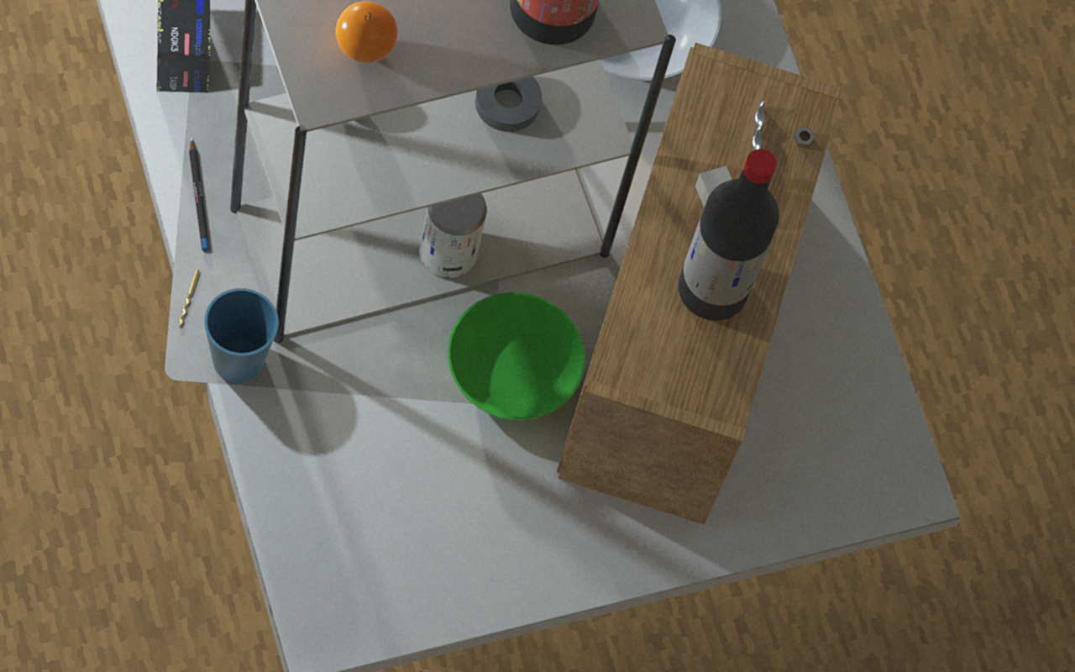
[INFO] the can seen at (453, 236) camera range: 3.84m
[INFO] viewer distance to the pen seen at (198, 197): 3.95m
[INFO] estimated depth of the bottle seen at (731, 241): 3.52m
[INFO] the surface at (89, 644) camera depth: 4.51m
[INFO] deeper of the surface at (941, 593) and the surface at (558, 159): The surface at (941, 593)
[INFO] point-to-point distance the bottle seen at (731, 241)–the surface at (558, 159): 0.29m
